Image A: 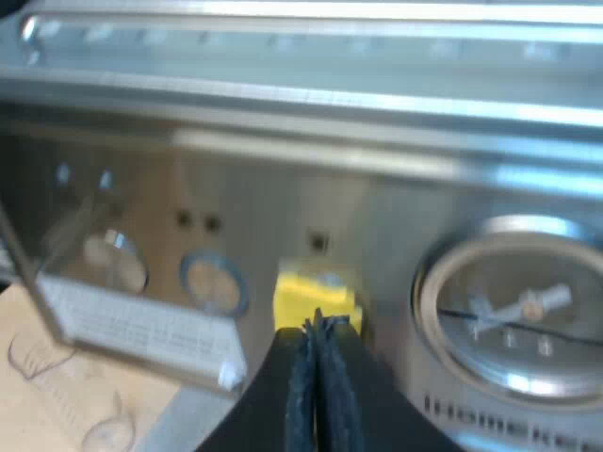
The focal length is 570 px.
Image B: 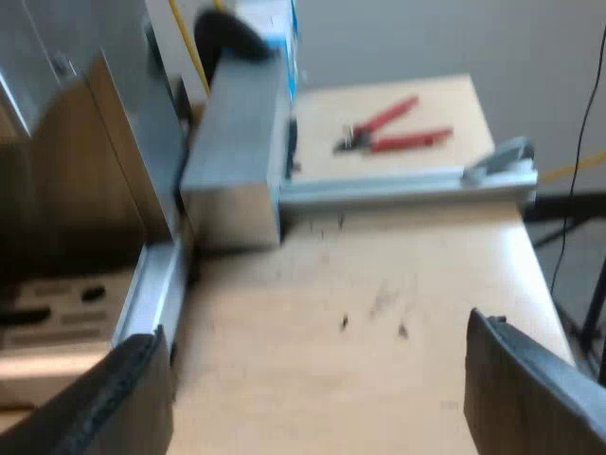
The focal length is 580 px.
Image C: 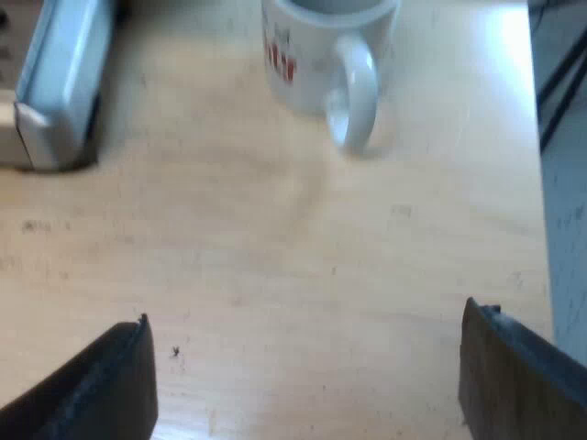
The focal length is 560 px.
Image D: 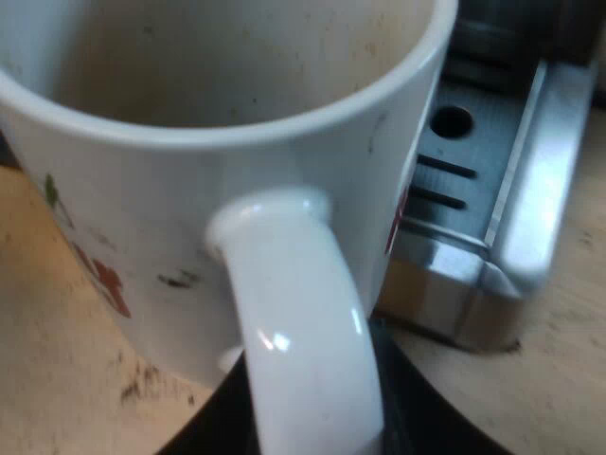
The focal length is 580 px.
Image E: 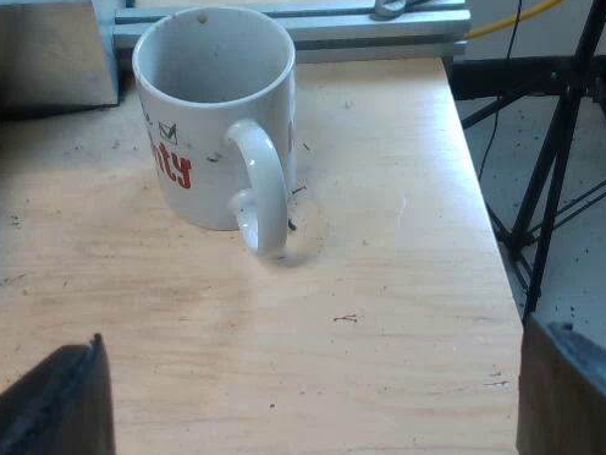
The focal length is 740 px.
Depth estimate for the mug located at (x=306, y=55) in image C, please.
~12.8 inches
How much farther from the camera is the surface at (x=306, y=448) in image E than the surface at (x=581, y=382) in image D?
3.6 inches
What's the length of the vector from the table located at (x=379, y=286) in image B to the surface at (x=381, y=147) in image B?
~8.3 inches
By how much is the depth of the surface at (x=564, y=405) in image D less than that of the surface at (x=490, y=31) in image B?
40.1 inches
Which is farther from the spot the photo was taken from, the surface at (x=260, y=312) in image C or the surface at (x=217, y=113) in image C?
The surface at (x=217, y=113) in image C
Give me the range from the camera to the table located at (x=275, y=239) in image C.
~14.1 inches
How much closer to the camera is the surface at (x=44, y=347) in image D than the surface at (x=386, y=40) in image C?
2.1 inches
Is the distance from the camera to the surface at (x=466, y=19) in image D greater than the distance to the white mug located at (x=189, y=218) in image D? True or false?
True
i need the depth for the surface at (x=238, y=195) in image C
~14.6 inches
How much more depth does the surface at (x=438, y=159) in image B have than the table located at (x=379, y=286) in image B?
~5.0 inches
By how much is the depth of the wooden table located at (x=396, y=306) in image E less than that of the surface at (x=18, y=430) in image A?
2.4 inches
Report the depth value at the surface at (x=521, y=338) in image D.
~10.8 inches
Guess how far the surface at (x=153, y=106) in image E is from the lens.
~14.6 inches
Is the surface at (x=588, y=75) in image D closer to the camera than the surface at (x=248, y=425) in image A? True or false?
False
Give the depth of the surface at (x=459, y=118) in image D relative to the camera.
~10.6 inches
